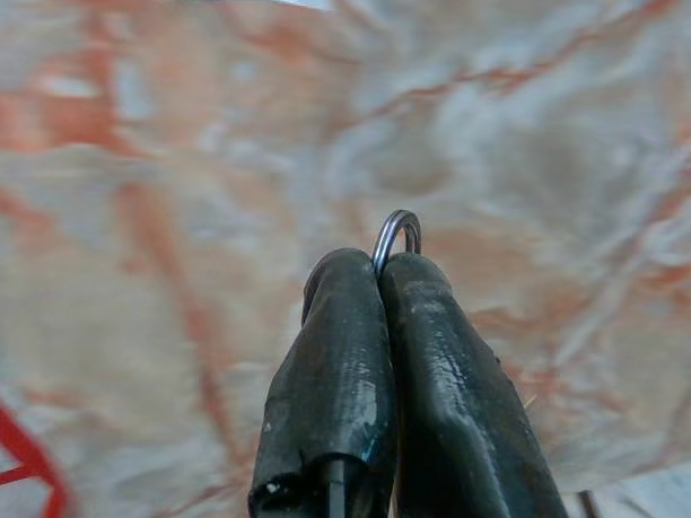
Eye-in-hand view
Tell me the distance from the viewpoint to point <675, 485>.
934 millimeters

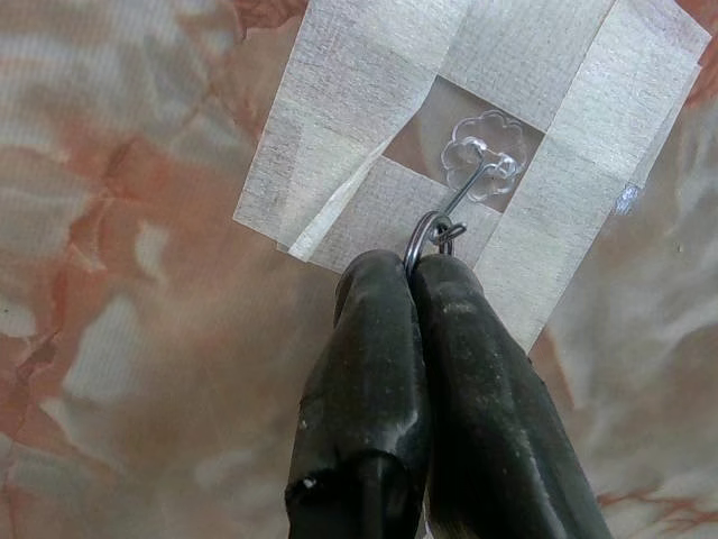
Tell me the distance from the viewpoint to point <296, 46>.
104 millimeters

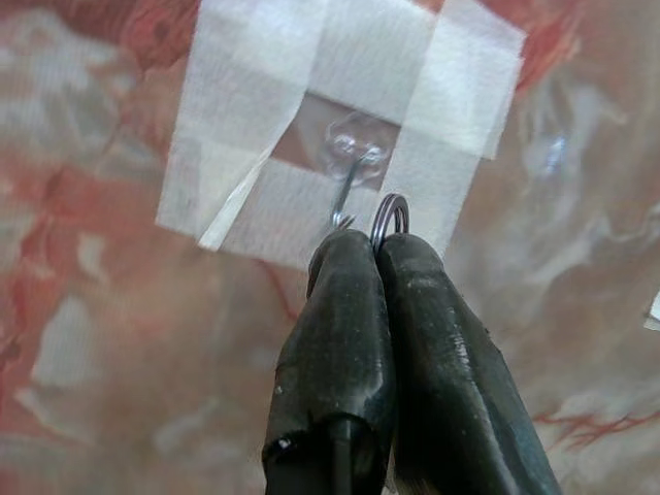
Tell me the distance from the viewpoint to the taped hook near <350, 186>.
142 millimeters

